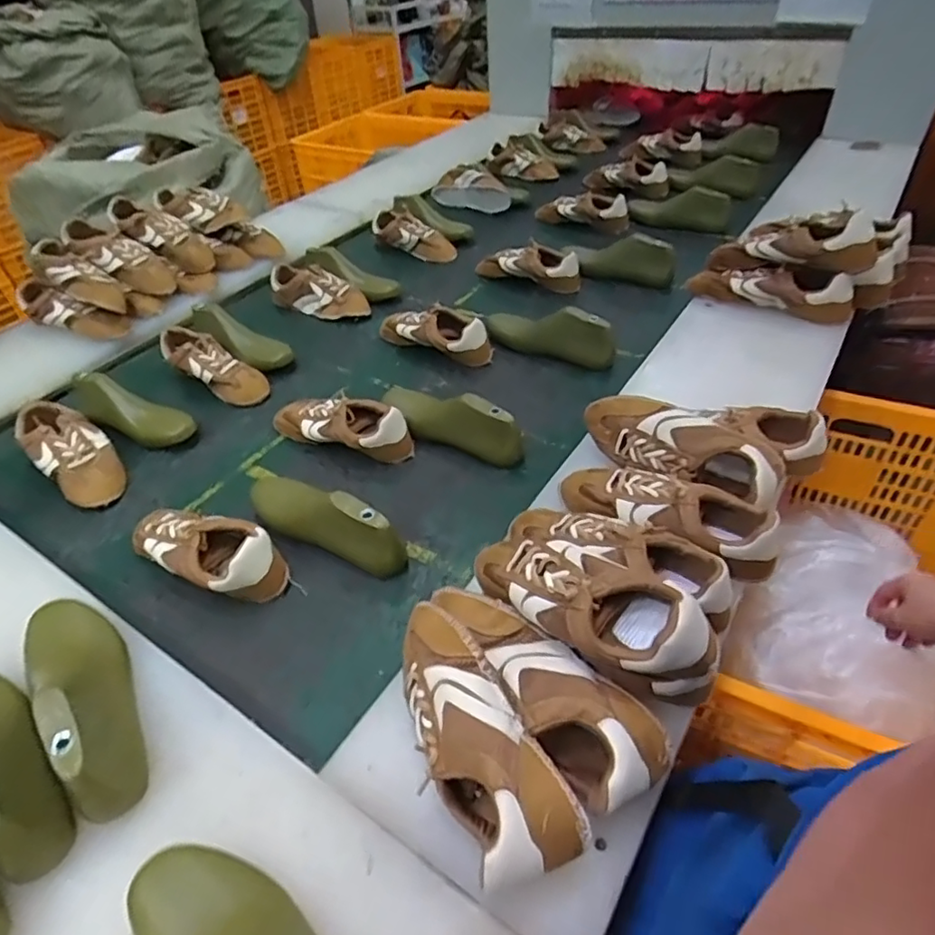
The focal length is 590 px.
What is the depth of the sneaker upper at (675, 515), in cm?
63.3
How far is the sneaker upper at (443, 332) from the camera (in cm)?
104.3
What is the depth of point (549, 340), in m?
0.985
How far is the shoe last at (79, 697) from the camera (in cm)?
52.7
